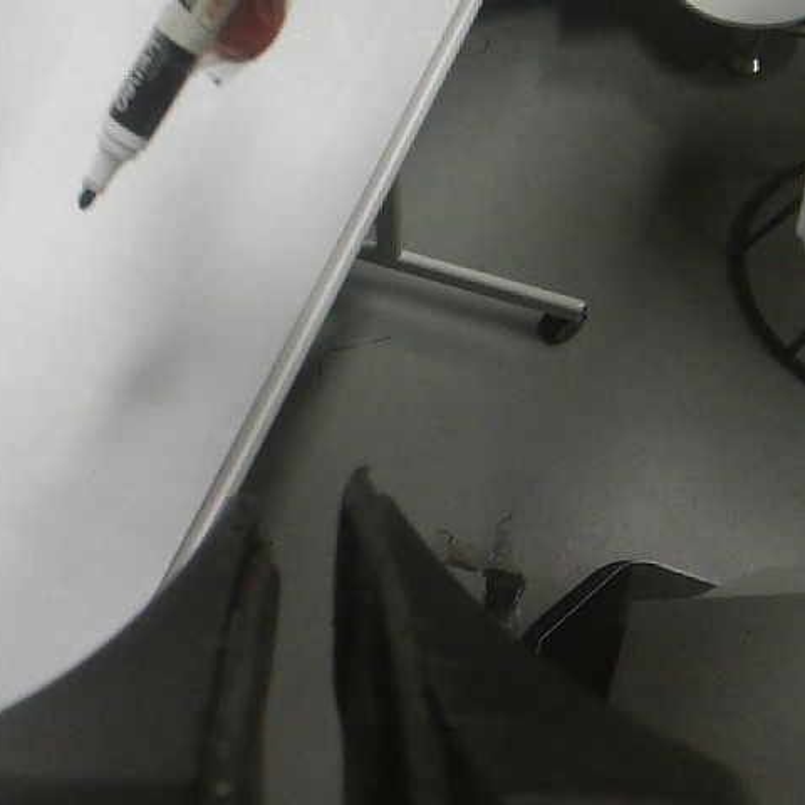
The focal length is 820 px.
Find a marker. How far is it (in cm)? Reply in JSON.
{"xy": [136, 99], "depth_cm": 22.8}
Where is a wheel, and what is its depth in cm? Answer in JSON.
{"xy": [554, 327], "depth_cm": 131.8}
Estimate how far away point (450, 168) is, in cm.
153.1
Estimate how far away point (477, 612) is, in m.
0.089
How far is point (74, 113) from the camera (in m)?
0.381
